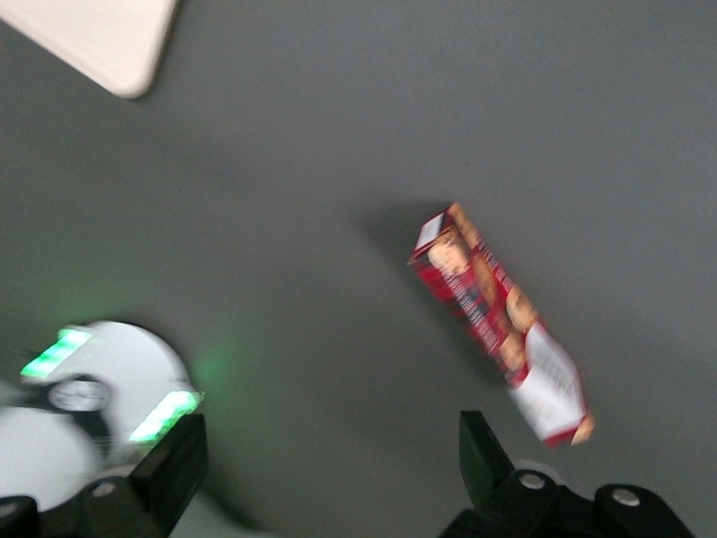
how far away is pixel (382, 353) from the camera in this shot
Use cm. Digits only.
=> 49.9
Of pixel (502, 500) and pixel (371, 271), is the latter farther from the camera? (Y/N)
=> Y.
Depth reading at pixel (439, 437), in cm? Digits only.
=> 52.1
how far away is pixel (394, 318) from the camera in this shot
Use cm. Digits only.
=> 47.9
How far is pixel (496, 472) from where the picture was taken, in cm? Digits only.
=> 11.1
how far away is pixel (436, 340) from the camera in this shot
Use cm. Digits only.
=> 47.7
